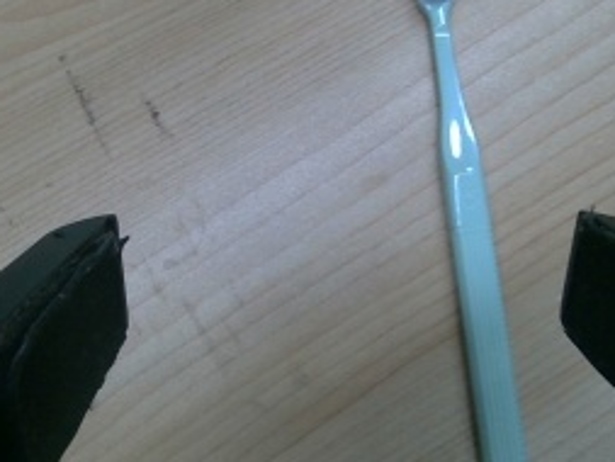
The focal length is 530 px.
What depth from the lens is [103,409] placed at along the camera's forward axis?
17.5 centimetres

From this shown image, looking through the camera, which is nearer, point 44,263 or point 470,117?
point 44,263

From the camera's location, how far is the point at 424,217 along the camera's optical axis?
173 millimetres

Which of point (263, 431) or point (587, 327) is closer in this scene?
point (587, 327)

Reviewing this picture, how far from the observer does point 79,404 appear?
0.078 m

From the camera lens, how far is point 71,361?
0.075 metres

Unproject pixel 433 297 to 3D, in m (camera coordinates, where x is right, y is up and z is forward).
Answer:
(0.040, -0.021, 0.171)

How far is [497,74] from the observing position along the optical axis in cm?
17.5

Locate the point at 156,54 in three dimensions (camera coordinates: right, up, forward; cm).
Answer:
(-5.4, 6.3, 18.3)

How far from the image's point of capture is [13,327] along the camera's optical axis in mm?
63

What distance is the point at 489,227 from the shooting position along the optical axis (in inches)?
6.61

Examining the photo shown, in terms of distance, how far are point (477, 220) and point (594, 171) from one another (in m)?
0.042

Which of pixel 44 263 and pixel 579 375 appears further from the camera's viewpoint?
pixel 579 375

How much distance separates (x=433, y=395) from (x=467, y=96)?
0.097 metres

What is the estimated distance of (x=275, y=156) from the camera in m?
0.178

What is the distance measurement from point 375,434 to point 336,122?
10.1 cm

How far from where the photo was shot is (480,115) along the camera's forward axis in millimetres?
174

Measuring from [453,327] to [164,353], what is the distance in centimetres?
9.4

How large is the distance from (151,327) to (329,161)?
8.1 centimetres

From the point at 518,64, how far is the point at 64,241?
0.505 ft

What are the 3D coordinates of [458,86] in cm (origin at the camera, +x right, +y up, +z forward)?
(4.9, 4.7, 17.2)
